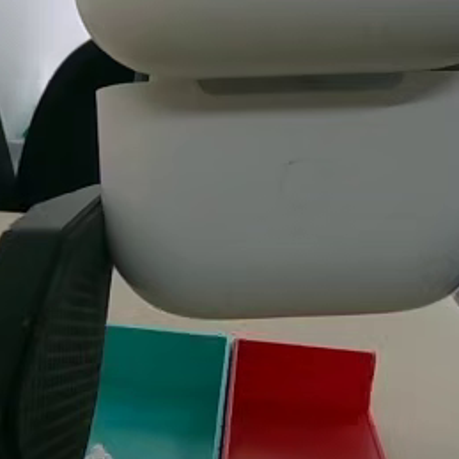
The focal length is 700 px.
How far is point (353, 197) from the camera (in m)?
0.09
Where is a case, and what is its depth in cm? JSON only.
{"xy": [296, 101], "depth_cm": 8.7}
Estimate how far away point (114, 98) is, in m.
0.09
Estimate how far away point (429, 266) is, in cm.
8.5
